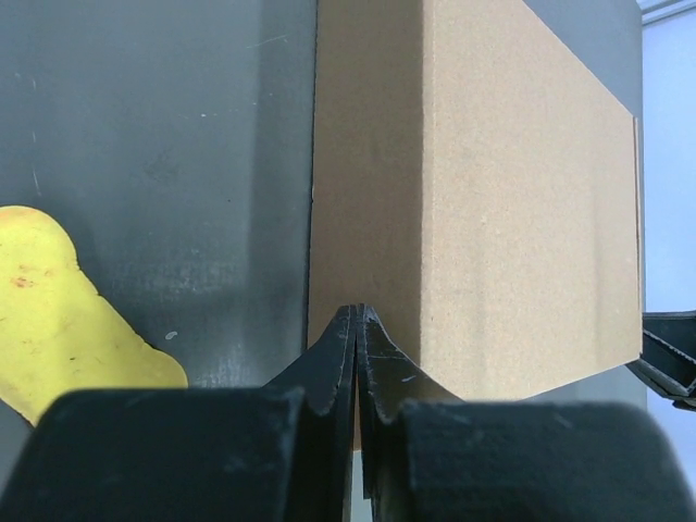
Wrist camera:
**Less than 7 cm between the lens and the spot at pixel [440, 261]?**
no

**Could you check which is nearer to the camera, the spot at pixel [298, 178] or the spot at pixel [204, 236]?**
Pretty sure it's the spot at pixel [204, 236].

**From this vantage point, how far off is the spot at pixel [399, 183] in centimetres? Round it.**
It's about 15 cm away.

